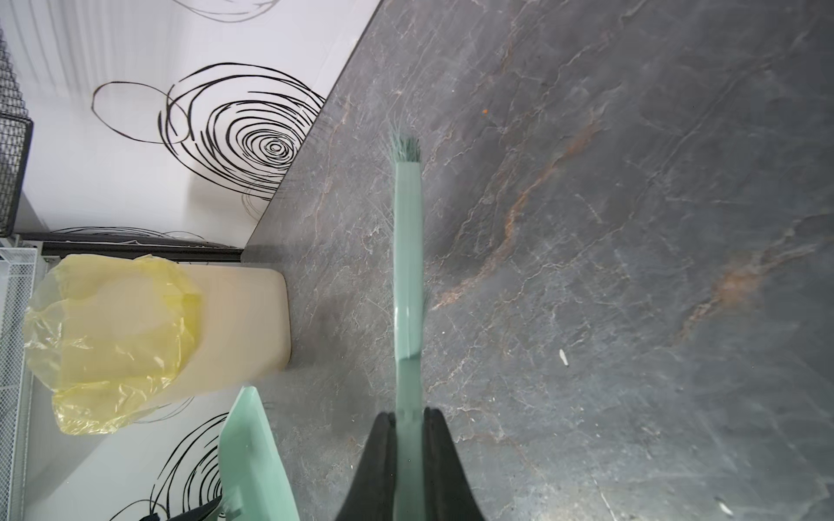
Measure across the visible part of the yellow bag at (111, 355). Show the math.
Real size ≈ 23.3 cm
Edge pixels: (111, 432), (113, 257)
Size in the image = √((113 − 111)² + (432 − 257)²) = 175 px
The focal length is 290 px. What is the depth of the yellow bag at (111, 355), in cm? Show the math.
Distance from the camera = focal length × real size ÷ size in the image = 290 × 23.3 ÷ 175 = 38.6 cm
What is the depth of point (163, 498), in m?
0.62
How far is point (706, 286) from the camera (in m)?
0.13
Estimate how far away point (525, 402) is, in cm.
19.6
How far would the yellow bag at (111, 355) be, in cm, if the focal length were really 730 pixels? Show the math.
Distance from the camera = focal length × real size ÷ size in the image = 730 × 23.3 ÷ 175 = 97.2 cm
